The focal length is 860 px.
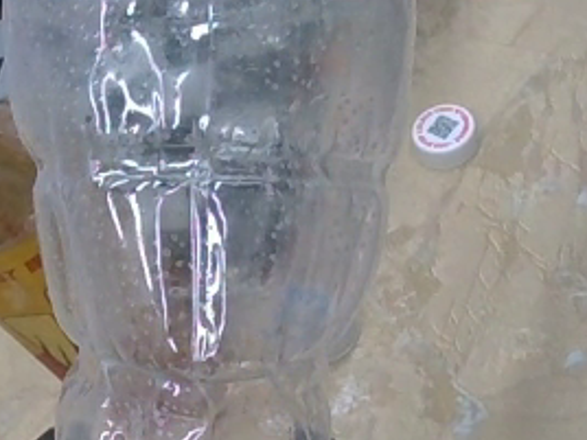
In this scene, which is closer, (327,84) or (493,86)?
(327,84)

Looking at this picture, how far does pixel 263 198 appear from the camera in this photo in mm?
98

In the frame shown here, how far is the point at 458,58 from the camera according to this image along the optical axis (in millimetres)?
440

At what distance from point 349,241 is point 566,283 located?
26.6 cm

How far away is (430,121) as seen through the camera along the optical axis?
0.408m

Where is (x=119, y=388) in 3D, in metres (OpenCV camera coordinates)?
(-0.021, 0.020, 0.099)

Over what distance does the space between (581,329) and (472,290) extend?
0.047m

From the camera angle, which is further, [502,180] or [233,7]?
[502,180]

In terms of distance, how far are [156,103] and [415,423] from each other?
0.263 m

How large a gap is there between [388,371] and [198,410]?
0.857 ft

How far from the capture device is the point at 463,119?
0.403 meters

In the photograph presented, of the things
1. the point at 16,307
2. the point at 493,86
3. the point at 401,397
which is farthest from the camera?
the point at 493,86

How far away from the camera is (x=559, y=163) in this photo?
0.387 meters

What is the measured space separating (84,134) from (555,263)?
0.961ft

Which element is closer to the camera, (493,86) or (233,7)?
(233,7)

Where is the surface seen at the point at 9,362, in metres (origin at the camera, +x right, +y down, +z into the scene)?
(-0.140, 0.070, 0.408)

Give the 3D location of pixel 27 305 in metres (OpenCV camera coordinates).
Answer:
(-0.089, 0.028, 0.278)

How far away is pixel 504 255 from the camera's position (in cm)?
36.8

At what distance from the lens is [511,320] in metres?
0.349

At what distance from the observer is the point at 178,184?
0.095 meters

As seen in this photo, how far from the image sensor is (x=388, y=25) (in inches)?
4.30

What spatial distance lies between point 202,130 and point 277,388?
32 mm

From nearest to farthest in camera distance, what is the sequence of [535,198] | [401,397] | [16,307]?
[16,307]
[401,397]
[535,198]
